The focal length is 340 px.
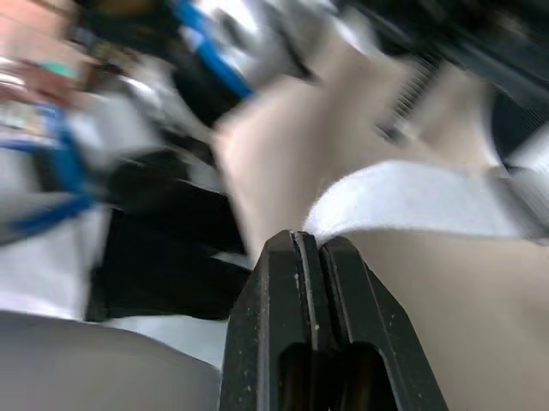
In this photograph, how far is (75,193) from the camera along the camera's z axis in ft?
0.716

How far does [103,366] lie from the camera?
214 millimetres

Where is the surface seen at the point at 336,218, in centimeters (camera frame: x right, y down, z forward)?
(1.5, 0.3, 7.9)

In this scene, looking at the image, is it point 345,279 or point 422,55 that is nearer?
point 345,279

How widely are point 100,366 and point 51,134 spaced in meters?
0.158

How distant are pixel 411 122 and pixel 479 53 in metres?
0.049

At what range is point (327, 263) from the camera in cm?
7.0

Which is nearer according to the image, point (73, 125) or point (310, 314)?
point (310, 314)

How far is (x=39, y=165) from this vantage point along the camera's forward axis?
21.0cm

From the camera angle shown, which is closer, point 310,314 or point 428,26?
point 310,314

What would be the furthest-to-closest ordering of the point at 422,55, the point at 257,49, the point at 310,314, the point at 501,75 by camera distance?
the point at 257,49 > the point at 422,55 > the point at 501,75 > the point at 310,314

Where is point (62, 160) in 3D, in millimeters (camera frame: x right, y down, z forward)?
(-141, -30, 220)

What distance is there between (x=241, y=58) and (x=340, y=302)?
6.58 inches

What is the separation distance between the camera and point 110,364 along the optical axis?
0.216m

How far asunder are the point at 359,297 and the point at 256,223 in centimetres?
22.0

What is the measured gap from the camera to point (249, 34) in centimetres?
18.3

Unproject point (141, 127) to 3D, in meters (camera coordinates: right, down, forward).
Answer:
(-0.088, -0.053, 0.222)

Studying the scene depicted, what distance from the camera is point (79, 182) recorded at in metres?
0.221

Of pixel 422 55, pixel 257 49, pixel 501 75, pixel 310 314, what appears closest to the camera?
pixel 310 314

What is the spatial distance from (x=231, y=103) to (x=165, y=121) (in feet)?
0.150

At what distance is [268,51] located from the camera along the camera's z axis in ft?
0.614

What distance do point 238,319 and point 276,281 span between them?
10 millimetres

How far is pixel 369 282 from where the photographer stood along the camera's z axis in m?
0.066
